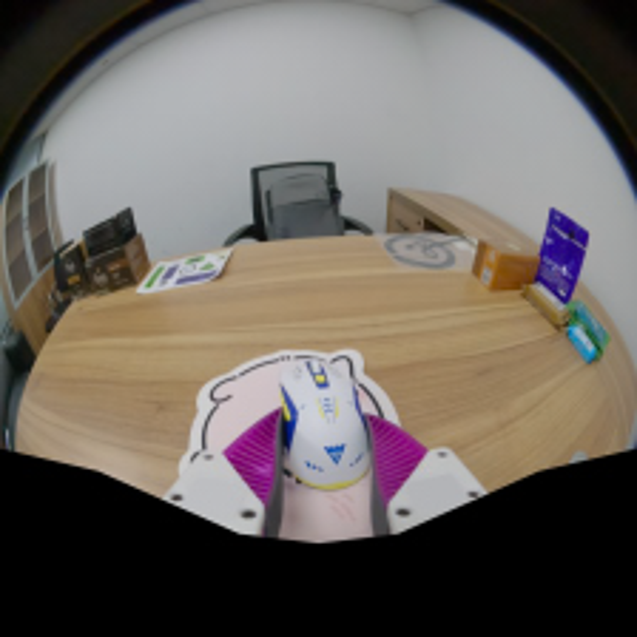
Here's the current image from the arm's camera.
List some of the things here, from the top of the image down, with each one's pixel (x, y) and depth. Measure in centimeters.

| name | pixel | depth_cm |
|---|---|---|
| black office chair | [291, 200] | 102.3 |
| wooden cabinet | [408, 211] | 100.2 |
| brown box | [499, 265] | 34.1 |
| white printed paper | [163, 277] | 45.6 |
| pink mouse pad | [228, 405] | 22.2 |

